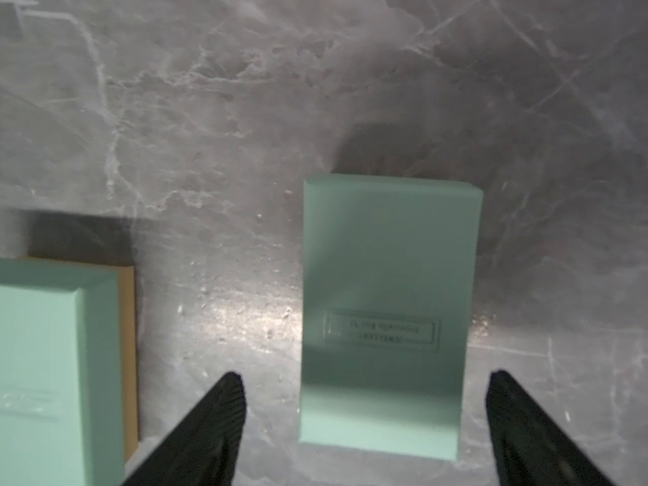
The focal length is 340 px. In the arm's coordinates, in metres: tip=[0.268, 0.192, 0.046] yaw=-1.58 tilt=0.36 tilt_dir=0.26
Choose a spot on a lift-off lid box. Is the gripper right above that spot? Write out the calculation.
Lift-off lid box: at (385, 312)
Spot straight below the gripper: (359, 375)
Offset right in the picture: about 0.008 m
Offset up in the picture: about 0.019 m
Picture right, in the arm's axes = (cos(yaw), sin(yaw)) = (cos(-1.58), sin(-1.58)) = (-0.009, -1.000)
Picture up, in the arm's axes = (-sin(yaw), cos(yaw)) = (1.000, -0.009)
Move = offset right * picture right + offset up * picture up = 0.008 * (-0.009, -1.000) + 0.019 * (1.000, -0.009) = (0.019, -0.008) m
Target = tip + move = (0.268, 0.192) + (0.019, -0.008) = (0.287, 0.184) m
Length of the move = sqrt(0.019^2 + (-0.008)^2) = 0.021 m
Lined up (within 0.02 m)? 0.021 >= 0.02, so no
